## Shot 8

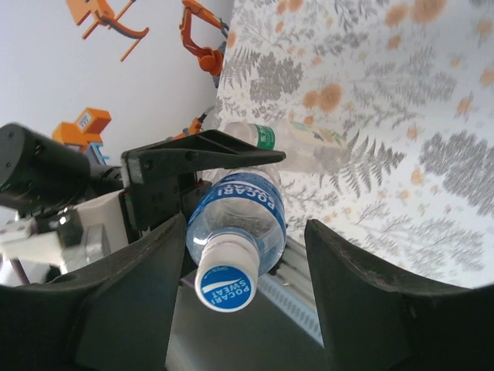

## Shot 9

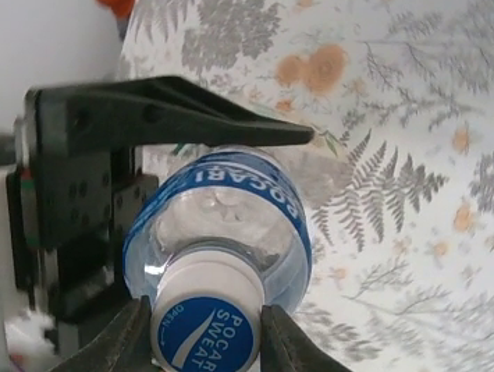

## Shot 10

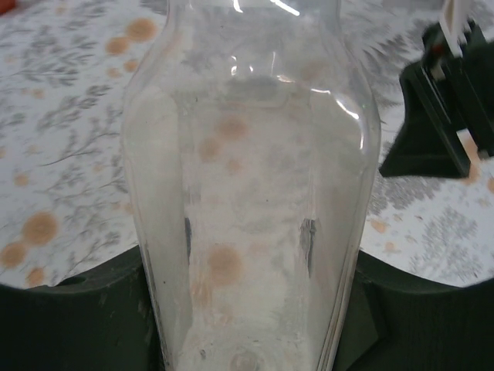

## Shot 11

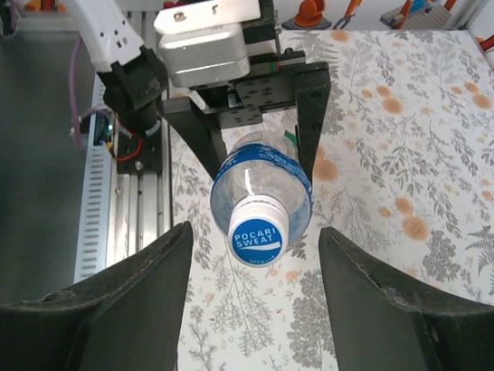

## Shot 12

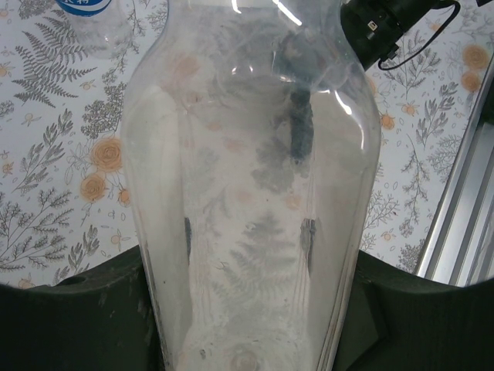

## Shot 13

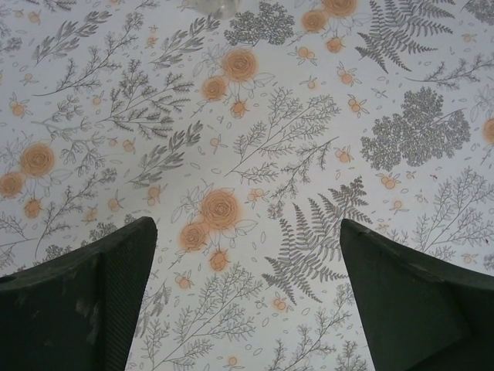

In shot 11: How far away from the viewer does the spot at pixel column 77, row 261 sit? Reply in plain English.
About 50.0 centimetres.

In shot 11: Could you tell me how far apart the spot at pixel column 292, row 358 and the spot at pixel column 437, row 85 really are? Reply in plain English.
Somewhere around 62.0 centimetres.

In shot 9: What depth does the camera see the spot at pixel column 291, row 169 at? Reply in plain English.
Close to 52.6 centimetres.

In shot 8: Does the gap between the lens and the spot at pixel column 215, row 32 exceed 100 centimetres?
No

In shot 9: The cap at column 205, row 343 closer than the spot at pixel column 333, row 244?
Yes

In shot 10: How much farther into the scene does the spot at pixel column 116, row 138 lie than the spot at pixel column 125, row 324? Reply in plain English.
31.2 centimetres, approximately.

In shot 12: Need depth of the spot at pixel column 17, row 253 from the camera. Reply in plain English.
The depth is 31.9 centimetres.

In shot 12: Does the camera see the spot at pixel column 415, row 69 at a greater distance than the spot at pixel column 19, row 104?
Yes

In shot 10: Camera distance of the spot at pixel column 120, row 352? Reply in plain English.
About 7.1 centimetres from the camera.

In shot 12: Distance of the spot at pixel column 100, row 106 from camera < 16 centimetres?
No

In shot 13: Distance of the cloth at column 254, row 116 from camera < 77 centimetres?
Yes

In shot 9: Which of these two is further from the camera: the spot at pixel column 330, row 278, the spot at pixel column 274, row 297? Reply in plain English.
That's the spot at pixel column 330, row 278.

